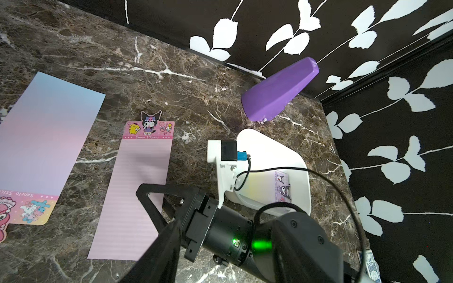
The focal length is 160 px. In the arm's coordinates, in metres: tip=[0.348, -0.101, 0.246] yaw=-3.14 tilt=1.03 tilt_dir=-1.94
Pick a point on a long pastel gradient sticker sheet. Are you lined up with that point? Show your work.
Long pastel gradient sticker sheet: at (126, 234)
Where the gripper would land if lowered vertically: (154, 223)
Gap right in the picture: about -0.039 m
Gap up in the picture: about -0.014 m
Picture right, in the arm's axes = (cos(yaw), sin(yaw)) = (cos(-3.14), sin(-3.14)) = (-1.000, -0.002)
Picture up, in the arm's axes = (-sin(yaw), cos(yaw)) = (0.002, -1.000)
Move = gap right * picture right + gap up * picture up = -0.039 * (-1.000, -0.002) + (-0.014) * (0.002, -1.000) = (0.039, 0.014) m
Target = tip + move = (0.348, -0.101) + (0.039, 0.014) = (0.387, -0.087) m
Distance to move = sqrt(0.039^2 + 0.014^2) = 0.041 m
Lined up (within 0.02 m)? 0.041 >= 0.02, so no
